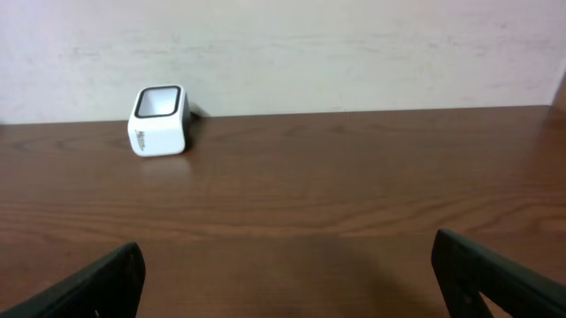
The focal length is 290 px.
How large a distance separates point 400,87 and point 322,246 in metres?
0.41

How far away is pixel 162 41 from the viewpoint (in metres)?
0.54

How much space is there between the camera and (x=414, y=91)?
1.897 feet

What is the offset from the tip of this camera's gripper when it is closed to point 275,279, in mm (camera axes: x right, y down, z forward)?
(-4, 81, 178)

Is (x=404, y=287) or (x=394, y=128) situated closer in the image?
(x=404, y=287)

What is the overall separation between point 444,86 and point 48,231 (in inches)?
27.18

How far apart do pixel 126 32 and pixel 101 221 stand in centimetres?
36.7

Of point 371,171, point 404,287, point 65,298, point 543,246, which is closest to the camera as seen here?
point 65,298

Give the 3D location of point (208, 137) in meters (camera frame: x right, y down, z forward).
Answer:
(-0.133, -0.038, 0.532)

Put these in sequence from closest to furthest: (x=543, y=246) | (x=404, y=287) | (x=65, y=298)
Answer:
(x=65, y=298), (x=404, y=287), (x=543, y=246)

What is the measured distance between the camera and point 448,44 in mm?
531

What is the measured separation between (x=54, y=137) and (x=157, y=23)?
1.008 feet

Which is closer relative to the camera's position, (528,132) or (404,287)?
(404,287)

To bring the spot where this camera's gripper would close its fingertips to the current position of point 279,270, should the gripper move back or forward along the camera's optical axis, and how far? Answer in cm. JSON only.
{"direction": "forward", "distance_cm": 18.6}

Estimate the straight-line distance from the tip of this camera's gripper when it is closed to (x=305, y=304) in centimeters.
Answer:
18.3

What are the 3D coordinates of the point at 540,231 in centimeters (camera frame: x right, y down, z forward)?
(28.2, 8.0, 30.7)

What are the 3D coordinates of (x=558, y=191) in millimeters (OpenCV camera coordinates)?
(355, 43, 364)

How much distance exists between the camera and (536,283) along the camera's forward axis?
2.39 inches

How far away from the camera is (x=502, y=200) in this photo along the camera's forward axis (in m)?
0.35

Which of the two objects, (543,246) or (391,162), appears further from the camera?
(391,162)

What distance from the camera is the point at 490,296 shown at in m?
0.07

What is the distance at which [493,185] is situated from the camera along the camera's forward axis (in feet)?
1.24

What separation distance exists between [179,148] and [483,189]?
1.474 feet

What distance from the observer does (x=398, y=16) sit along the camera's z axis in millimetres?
508

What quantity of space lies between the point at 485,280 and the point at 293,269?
23.1 cm

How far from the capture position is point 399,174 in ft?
1.34

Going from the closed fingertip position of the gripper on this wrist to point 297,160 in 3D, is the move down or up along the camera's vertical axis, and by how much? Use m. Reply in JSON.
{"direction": "up", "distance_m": 0.031}
